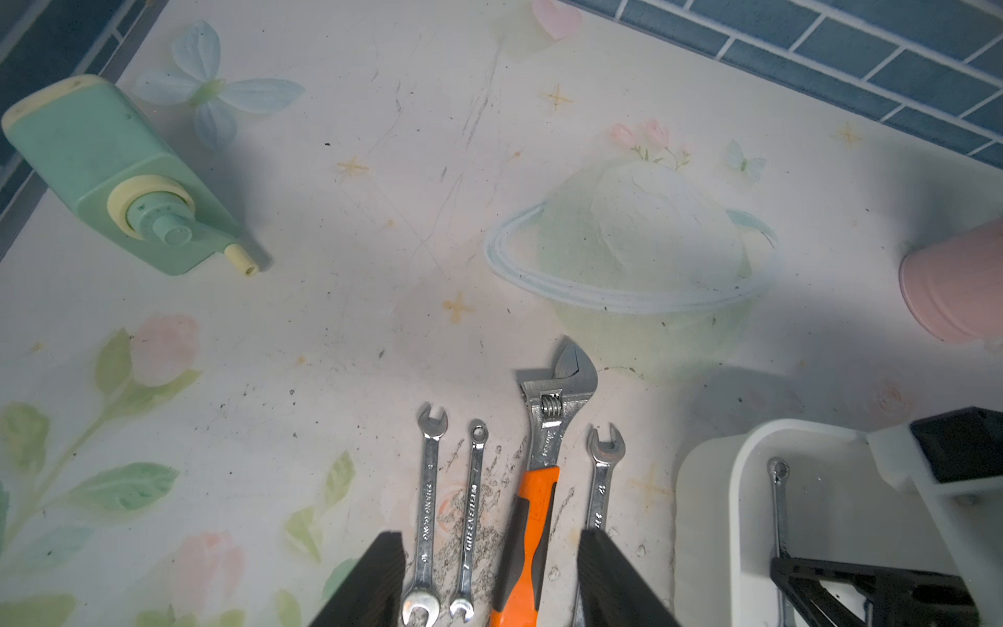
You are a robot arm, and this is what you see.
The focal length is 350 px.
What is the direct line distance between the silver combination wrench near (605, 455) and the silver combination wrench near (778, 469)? About 14.5 cm
